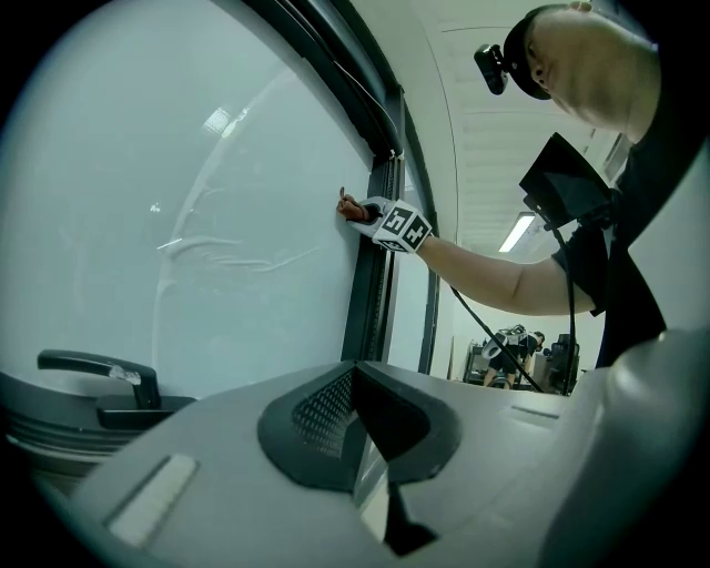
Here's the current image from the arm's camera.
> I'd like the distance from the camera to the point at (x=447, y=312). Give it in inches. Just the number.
107.1
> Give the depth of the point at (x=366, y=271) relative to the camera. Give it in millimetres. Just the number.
458
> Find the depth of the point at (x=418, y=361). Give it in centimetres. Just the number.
179.7
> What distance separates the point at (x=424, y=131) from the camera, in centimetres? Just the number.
108.9
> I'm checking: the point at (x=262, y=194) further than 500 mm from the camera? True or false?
False.
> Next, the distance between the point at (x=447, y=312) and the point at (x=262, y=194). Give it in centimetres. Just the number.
313.3
